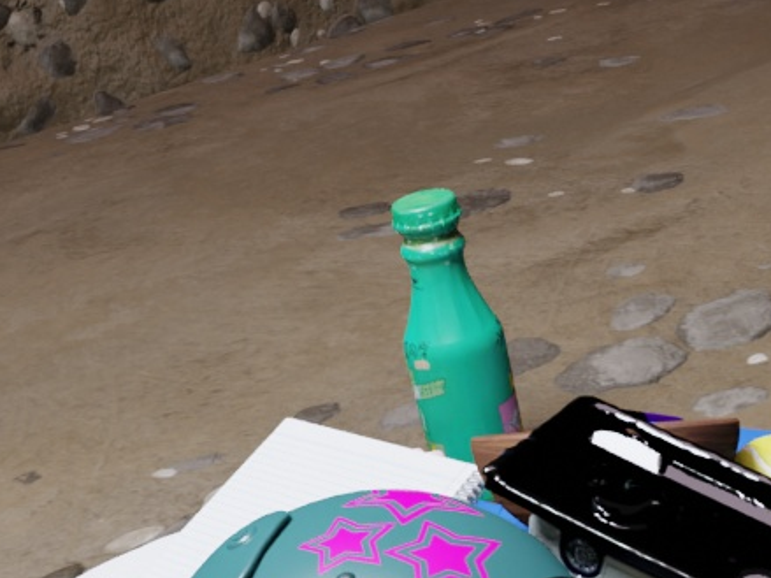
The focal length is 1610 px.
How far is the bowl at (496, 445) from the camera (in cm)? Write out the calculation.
Edge pixels: (475, 462), (739, 440)
True size ≈ 14.5 cm
Apparent size = √((739 - 475)² + (462 - 440)²) = 265 px
Distance = focal length × true size / apparent size = 1610 × 14.5 / 265 = 88.1 cm
